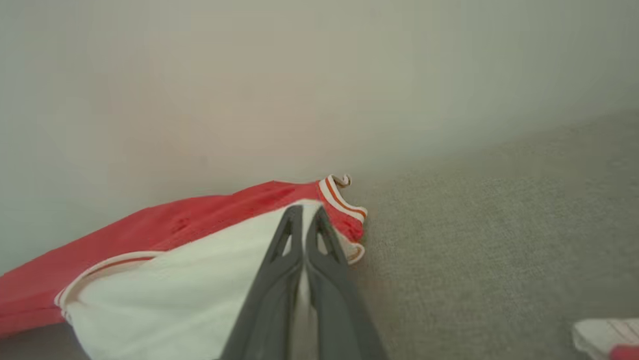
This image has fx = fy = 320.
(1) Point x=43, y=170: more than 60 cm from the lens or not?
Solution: no
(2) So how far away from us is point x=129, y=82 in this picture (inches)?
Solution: 14.7
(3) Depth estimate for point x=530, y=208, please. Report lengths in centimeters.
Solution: 20.4
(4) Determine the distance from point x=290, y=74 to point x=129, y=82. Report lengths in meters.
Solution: 0.186
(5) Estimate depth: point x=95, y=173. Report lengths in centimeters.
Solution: 44.6
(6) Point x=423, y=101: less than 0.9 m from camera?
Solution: yes
